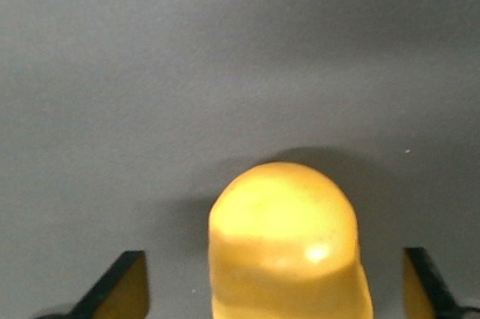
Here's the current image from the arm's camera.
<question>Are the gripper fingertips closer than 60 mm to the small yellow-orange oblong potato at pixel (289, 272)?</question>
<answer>yes</answer>
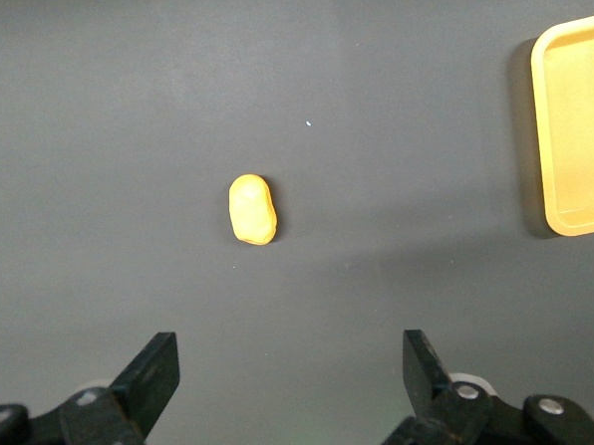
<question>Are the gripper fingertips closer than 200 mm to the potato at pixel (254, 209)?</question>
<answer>no</answer>
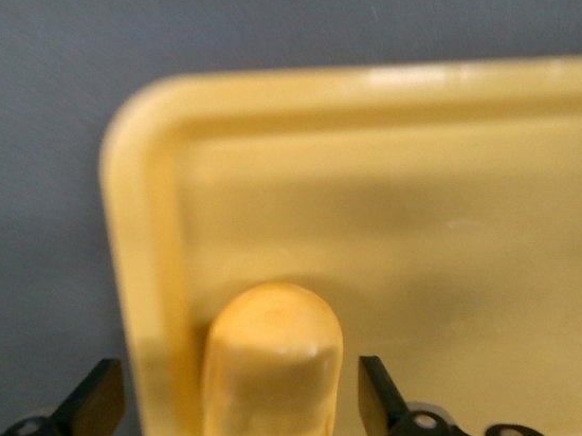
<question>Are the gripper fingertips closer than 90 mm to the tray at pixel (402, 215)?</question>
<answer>no</answer>
